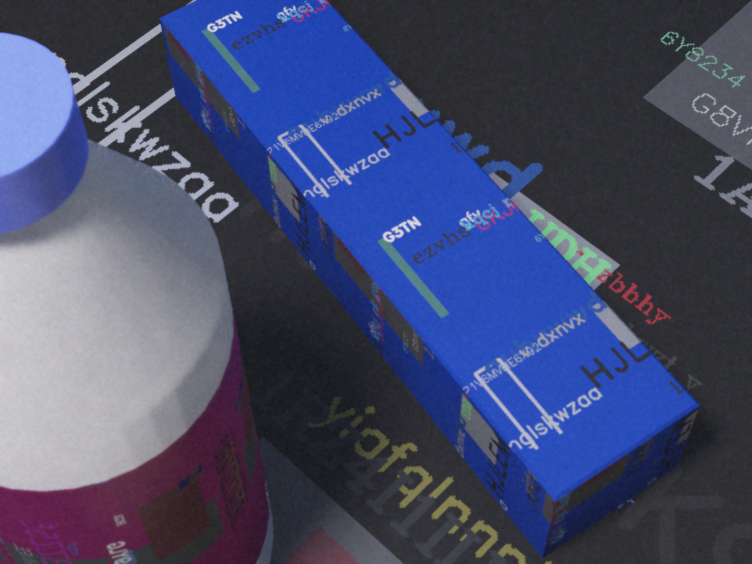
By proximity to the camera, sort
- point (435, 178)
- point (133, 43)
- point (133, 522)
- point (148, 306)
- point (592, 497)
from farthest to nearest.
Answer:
point (133, 43), point (435, 178), point (592, 497), point (133, 522), point (148, 306)

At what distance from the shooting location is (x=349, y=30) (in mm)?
397

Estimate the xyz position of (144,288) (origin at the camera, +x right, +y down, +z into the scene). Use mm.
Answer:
(-39, 1, 235)

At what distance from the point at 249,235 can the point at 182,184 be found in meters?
0.028

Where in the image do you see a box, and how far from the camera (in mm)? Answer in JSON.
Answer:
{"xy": [432, 262], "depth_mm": 353}

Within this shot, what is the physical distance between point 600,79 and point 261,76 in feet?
0.366

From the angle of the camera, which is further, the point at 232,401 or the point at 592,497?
the point at 592,497

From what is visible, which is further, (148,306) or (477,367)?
(477,367)

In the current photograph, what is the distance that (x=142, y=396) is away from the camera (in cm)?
23.8

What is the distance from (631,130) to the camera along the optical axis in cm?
42.2

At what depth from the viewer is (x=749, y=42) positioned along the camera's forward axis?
44.0 centimetres

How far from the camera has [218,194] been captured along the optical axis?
0.411 m

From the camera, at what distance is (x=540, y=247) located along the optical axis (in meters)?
0.355

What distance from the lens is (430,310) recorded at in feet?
1.133

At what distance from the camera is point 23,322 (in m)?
0.225

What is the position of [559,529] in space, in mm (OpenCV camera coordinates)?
(45, 60, 337)

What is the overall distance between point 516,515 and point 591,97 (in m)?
0.145

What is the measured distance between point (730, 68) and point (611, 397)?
0.150 metres
